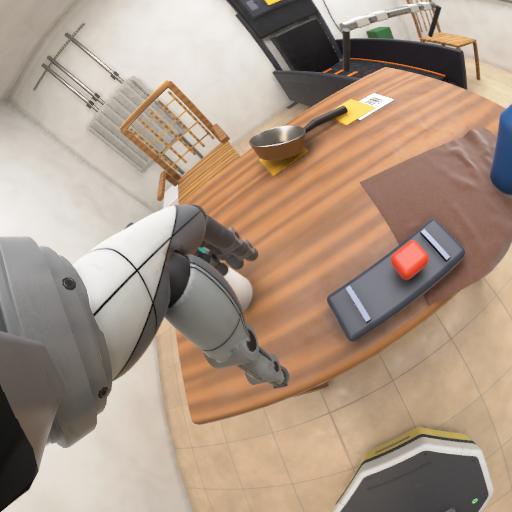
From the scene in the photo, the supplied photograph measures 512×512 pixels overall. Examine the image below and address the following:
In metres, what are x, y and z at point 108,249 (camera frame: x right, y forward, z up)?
(-0.049, 0.063, 0.002)

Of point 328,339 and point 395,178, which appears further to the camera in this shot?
point 395,178

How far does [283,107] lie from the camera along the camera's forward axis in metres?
2.221

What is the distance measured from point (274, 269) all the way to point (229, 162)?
1050 mm

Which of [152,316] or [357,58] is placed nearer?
[152,316]

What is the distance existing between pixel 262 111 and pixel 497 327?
2764mm

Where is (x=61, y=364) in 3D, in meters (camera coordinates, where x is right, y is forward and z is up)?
(-0.040, 0.029, -0.022)

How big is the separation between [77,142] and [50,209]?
3.441 feet

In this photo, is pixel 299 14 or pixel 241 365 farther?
pixel 299 14

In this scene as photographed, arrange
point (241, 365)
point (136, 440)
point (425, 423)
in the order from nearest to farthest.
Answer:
point (241, 365)
point (425, 423)
point (136, 440)

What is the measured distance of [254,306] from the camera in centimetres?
35.6

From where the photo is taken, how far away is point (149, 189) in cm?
246.9

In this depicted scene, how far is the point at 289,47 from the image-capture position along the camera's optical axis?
62.16 inches

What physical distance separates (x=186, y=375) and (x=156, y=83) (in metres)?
2.506

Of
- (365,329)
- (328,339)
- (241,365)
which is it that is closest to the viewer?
(241,365)

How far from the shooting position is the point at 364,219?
31.4 centimetres

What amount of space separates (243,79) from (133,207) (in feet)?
6.377

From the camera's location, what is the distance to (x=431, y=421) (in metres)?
0.498

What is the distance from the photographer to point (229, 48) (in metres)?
1.565

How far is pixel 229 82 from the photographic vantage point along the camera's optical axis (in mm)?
1856

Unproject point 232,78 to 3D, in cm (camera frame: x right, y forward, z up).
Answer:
(-24.9, 183.0, 188.3)

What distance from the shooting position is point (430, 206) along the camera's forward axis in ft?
0.835

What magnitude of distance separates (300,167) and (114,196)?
8.040 ft
